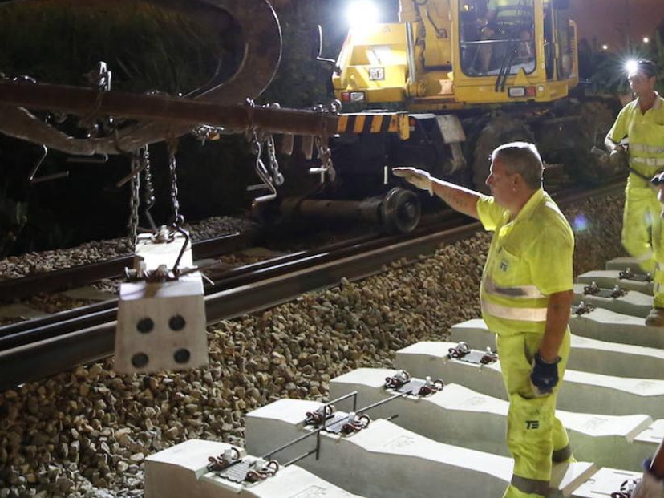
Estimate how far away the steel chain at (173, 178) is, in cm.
271.5
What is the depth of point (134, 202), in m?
2.736
